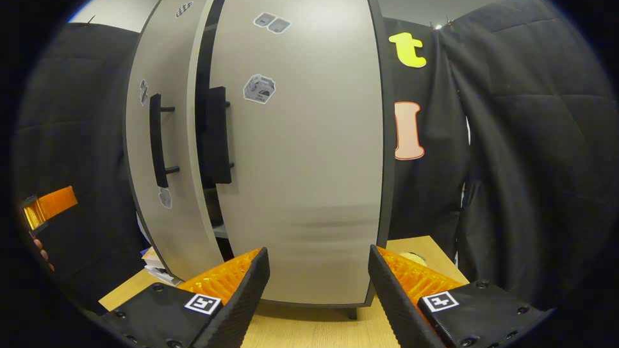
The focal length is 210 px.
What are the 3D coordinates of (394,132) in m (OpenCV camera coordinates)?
(0.115, -0.063, 0.254)

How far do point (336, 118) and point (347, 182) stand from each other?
0.100m

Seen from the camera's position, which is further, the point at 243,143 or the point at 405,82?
the point at 405,82

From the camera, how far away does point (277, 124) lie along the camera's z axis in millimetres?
262

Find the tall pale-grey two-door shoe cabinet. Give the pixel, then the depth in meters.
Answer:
(290, 141), 0.267 meters

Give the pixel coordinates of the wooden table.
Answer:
[317,340]

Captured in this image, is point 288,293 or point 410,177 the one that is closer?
point 288,293

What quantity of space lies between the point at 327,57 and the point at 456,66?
948 millimetres

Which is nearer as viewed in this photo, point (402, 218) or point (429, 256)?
point (429, 256)

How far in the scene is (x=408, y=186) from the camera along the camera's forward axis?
0.838m

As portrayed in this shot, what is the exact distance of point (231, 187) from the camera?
11.64 inches

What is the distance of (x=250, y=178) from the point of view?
0.288m

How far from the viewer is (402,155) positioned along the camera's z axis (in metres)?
0.817

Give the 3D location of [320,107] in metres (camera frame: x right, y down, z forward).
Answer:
(0.013, -0.096, 0.250)

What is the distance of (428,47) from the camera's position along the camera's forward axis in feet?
2.509

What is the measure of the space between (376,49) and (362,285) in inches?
17.59

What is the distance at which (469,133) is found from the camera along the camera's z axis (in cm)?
71.7

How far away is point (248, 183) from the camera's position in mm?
290

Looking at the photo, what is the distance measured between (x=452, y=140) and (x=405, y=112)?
0.274 metres
